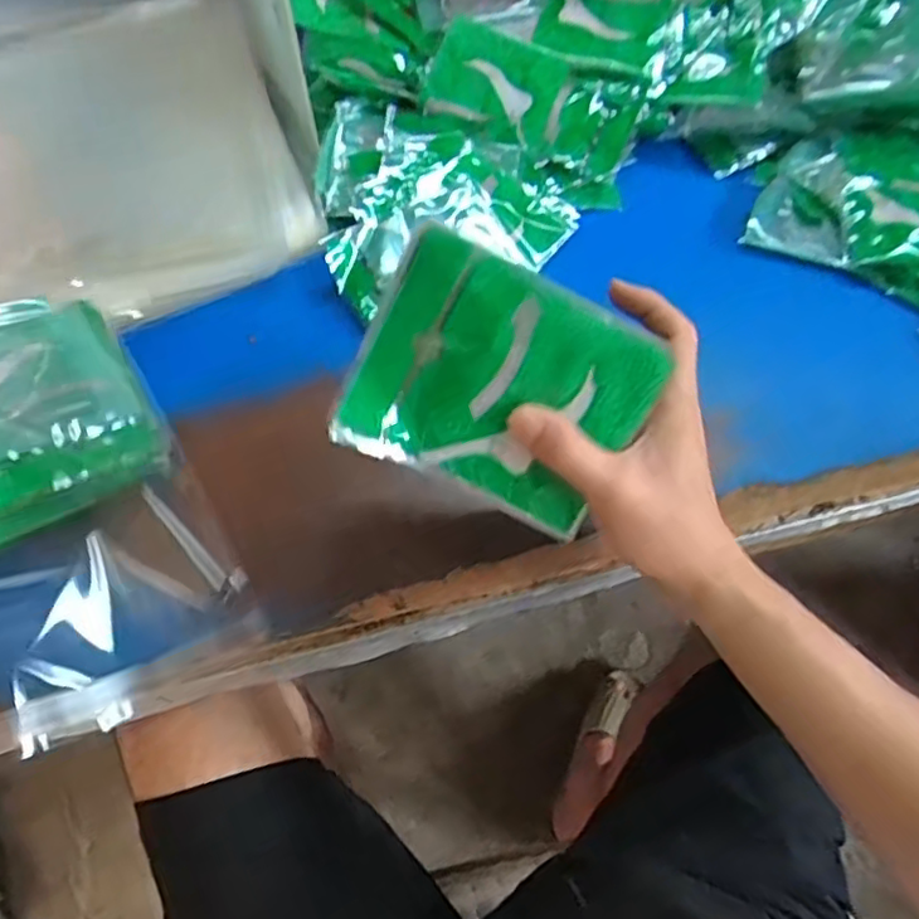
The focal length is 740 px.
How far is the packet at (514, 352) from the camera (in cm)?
35.4
